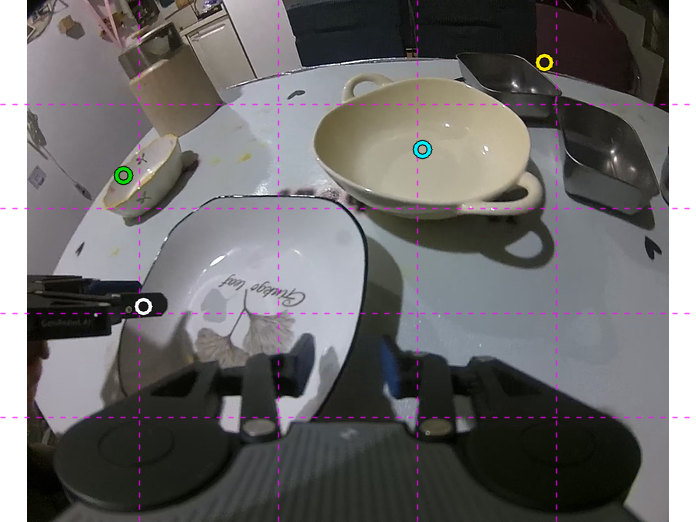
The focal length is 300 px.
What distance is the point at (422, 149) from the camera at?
272 mm
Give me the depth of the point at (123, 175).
336 mm
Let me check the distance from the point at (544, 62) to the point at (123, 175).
1893 mm
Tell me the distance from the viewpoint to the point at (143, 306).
174 mm
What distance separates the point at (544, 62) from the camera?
1051 mm
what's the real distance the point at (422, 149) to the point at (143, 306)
283 mm
